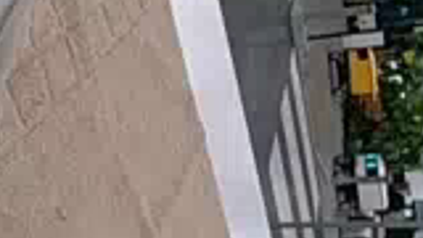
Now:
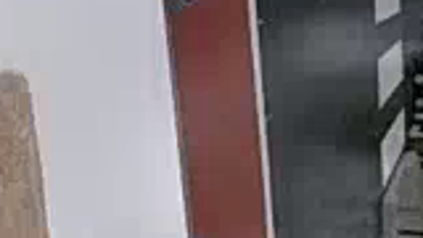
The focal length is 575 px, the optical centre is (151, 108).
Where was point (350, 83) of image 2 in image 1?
out of view
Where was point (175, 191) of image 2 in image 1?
out of view
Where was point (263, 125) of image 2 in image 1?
out of view
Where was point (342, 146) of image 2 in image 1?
out of view
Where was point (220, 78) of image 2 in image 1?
out of view
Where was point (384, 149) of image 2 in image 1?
out of view
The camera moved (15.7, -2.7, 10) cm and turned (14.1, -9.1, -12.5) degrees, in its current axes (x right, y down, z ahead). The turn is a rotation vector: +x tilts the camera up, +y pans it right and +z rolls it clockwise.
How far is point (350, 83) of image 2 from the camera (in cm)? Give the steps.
Match in image 1: out of view, so can't triangulate
Depth ≈ 504.7 cm
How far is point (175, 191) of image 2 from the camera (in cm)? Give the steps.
Match in image 1: out of view, so can't triangulate
Depth ≈ 53.6 cm
